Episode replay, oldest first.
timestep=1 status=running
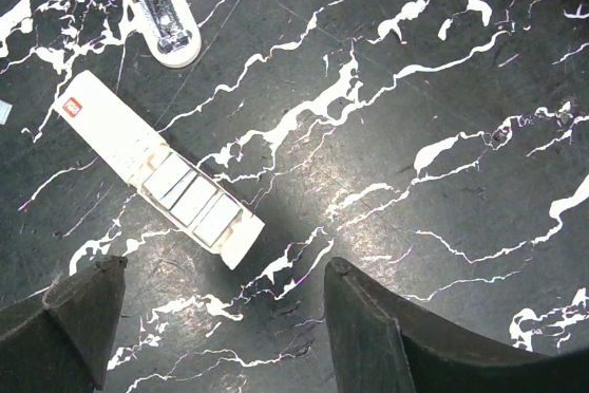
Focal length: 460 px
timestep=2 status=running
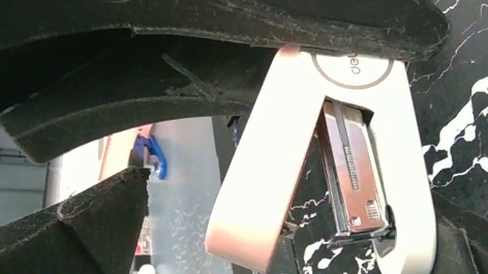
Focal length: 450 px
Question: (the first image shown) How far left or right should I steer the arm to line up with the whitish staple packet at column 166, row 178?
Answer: To line the gripper up with the whitish staple packet at column 166, row 178, it needs to move 3.1 cm left.

